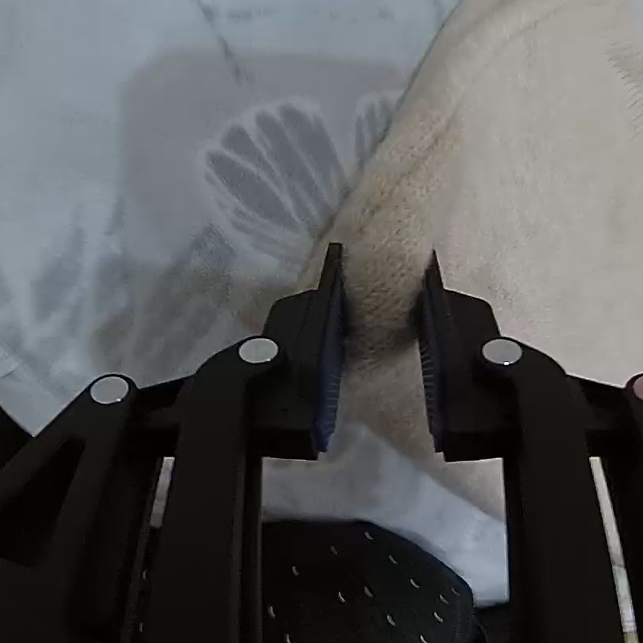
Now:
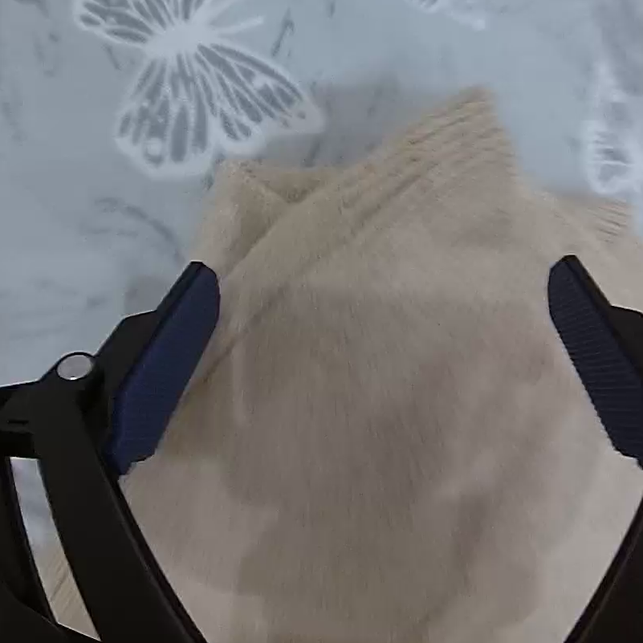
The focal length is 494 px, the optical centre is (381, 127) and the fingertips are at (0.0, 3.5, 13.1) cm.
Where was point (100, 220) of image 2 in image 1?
out of view
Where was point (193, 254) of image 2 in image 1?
[458, 16]
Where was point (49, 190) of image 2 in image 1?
out of view
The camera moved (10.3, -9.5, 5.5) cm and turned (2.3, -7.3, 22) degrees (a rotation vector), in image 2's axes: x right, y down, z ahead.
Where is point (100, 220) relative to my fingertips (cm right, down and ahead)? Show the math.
In image 1: out of view, so can't triangulate
Depth ≈ 14.4 cm
Right of the camera ≈ -9.4 cm
Down from the camera ≈ 3.1 cm
Offset = (right, down, depth) - fingertips = (-9.4, 3.1, 14.4) - (0.0, 3.5, 13.1) = (-9.4, -0.4, 1.3) cm
Between the fingers? no
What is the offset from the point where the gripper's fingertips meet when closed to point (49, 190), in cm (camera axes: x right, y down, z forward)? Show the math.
In image 1: out of view, so can't triangulate
Depth ≈ 13.9 cm
Right of the camera ≈ -11.3 cm
Down from the camera ≈ 2.2 cm
Offset = (right, down, depth) - fingertips = (-11.3, 2.2, 13.9) - (0.0, 3.5, 13.1) = (-11.3, -1.3, 0.8) cm
Between the fingers? no
